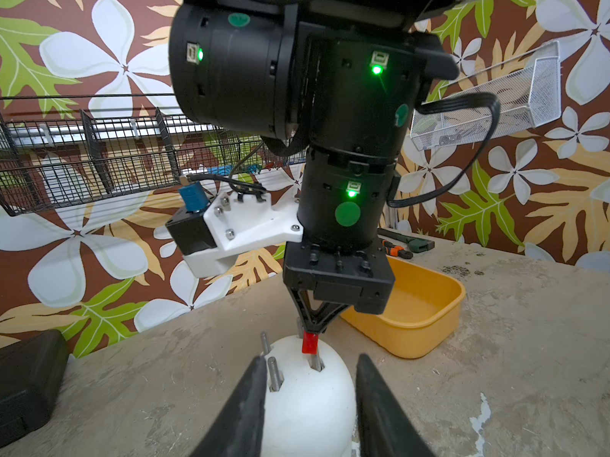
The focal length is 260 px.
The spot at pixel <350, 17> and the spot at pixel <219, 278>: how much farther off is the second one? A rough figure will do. around 553 millimeters
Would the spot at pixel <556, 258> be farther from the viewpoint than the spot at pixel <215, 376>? yes
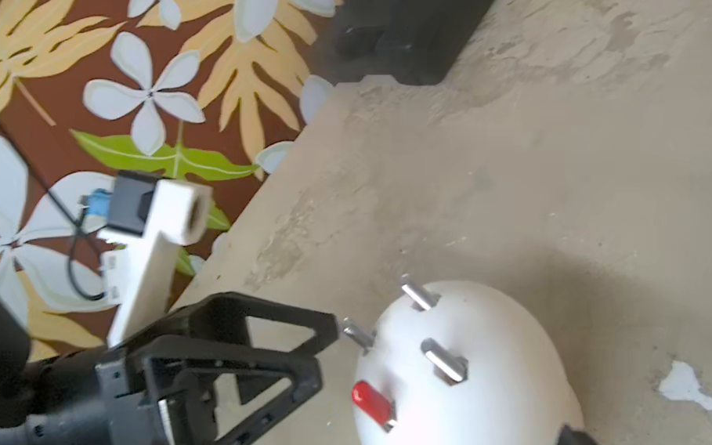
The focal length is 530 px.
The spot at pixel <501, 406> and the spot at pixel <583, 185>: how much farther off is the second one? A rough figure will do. around 146 millimeters
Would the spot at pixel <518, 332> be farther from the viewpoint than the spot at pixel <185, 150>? no
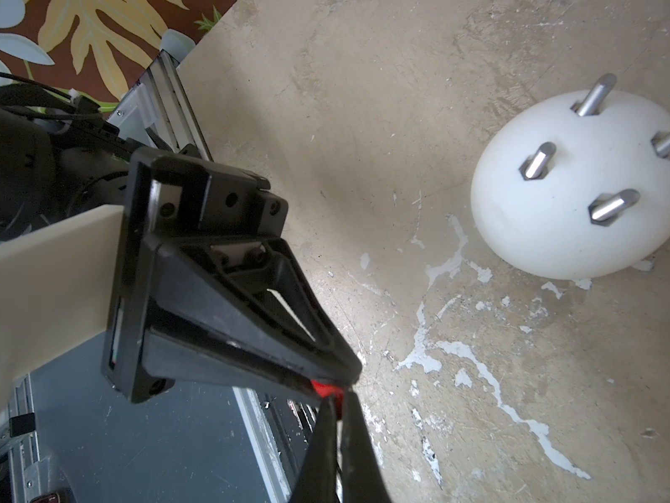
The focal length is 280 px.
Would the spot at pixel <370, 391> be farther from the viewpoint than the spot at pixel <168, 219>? yes
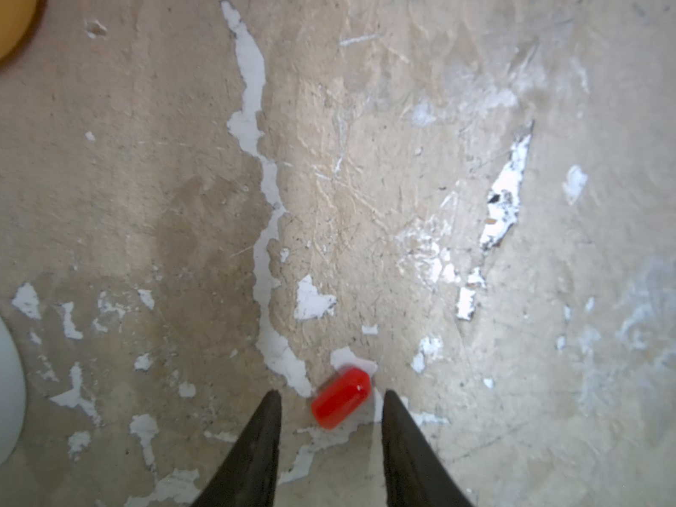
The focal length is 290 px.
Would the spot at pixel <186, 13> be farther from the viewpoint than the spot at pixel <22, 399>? no
